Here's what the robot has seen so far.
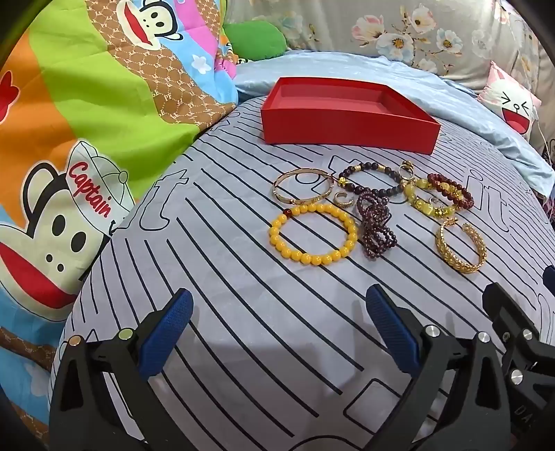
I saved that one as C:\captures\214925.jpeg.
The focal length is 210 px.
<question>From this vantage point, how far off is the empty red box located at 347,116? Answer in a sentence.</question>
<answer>The distance from the camera to the empty red box located at 347,116 is 21.8 centimetres.</answer>
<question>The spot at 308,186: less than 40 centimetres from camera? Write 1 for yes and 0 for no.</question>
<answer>1</answer>
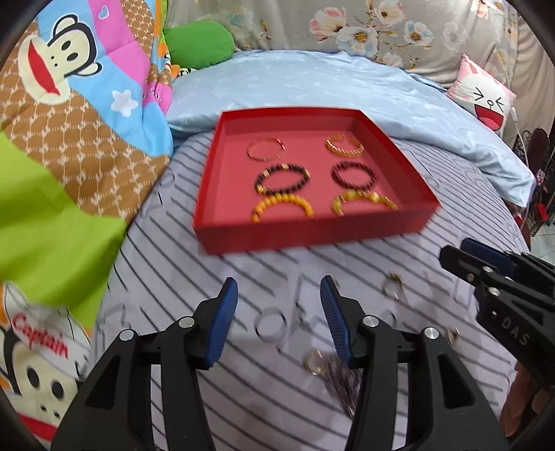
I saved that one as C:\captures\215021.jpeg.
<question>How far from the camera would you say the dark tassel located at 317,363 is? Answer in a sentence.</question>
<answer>The estimated depth of the dark tassel located at 317,363 from the camera is 13.9 centimetres.</answer>
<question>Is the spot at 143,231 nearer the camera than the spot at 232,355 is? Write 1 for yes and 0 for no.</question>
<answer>0</answer>
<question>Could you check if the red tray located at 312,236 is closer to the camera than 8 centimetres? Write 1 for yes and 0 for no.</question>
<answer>0</answer>
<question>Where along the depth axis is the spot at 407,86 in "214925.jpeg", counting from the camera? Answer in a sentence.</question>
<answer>The camera is separated from the spot at 407,86 in "214925.jpeg" by 43.8 centimetres.</answer>
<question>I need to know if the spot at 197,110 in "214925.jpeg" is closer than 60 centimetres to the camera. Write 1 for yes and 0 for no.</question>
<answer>1</answer>
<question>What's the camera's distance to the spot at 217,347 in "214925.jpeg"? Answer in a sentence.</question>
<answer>The spot at 217,347 in "214925.jpeg" appears at a camera distance of 11.1 centimetres.</answer>
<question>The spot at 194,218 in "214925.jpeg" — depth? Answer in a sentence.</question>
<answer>From where the picture was taken, the spot at 194,218 in "214925.jpeg" is about 18.3 centimetres away.</answer>
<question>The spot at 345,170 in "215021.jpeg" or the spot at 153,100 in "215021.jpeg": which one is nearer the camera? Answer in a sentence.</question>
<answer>Comparing the spot at 345,170 in "215021.jpeg" with the spot at 153,100 in "215021.jpeg", the nearer to the camera is the spot at 345,170 in "215021.jpeg".</answer>
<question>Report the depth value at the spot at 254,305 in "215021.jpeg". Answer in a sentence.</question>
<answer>Judging by eye, the spot at 254,305 in "215021.jpeg" is 17.0 centimetres from the camera.</answer>
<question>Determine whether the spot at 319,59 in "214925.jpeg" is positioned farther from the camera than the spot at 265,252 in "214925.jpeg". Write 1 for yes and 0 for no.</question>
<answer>1</answer>
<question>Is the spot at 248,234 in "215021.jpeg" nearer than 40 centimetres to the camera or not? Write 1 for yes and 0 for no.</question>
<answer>1</answer>
